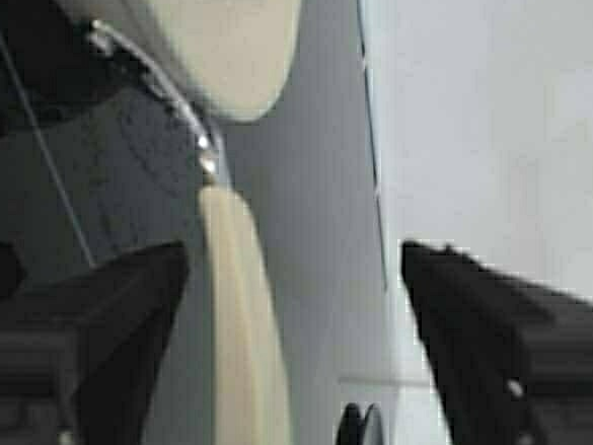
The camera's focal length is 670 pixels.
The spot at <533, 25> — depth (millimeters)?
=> 673mm
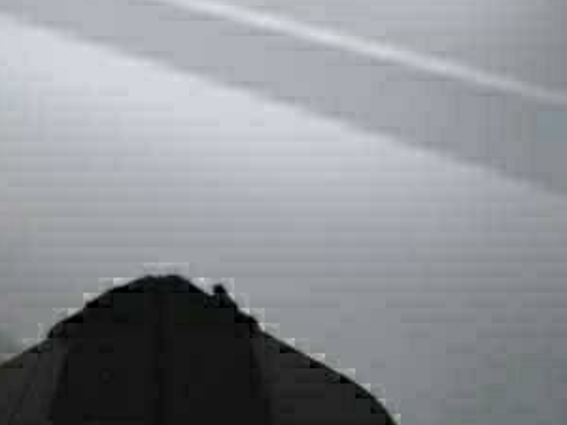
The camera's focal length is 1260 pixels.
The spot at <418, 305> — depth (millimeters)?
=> 1093mm
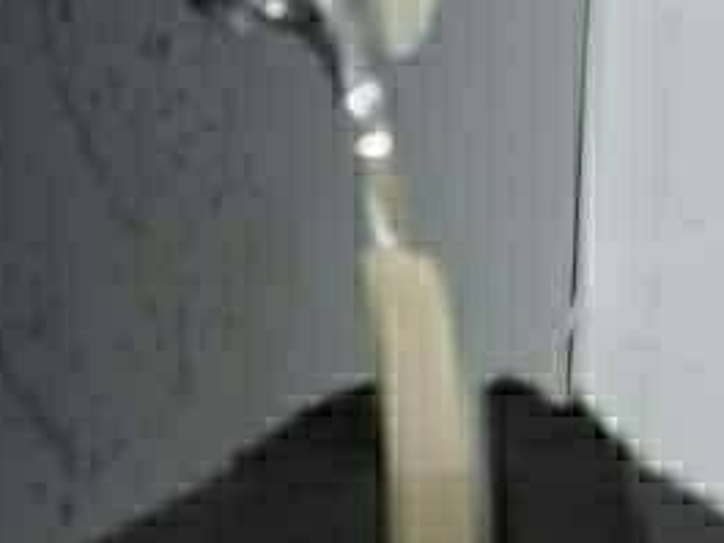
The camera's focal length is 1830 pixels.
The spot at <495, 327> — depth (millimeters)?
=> 533mm
